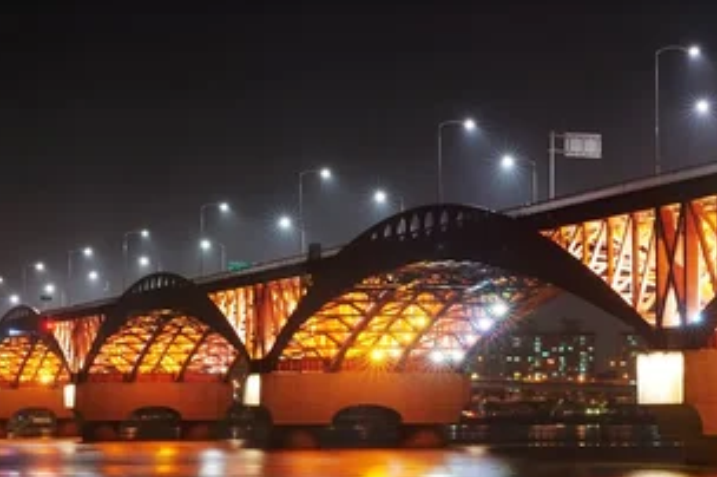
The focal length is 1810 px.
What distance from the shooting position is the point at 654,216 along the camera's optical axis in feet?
243

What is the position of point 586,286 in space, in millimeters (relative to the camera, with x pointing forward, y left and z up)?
(79402, -10040, -2131)

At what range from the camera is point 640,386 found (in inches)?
2927

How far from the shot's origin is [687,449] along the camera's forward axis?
235 ft

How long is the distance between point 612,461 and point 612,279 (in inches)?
313

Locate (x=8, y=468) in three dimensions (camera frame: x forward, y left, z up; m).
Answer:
(77.98, 14.92, -9.82)

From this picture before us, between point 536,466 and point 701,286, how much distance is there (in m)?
10.0

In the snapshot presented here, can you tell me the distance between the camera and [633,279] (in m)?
76.7

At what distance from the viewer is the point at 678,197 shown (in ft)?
234

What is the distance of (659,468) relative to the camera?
225ft

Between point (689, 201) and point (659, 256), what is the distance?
3.41m

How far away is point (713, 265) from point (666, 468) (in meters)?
8.35

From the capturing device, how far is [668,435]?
2930 inches

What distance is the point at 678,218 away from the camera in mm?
72539

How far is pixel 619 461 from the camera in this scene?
78.5 meters

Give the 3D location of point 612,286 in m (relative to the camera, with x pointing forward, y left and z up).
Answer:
(77.72, -10.96, -2.09)
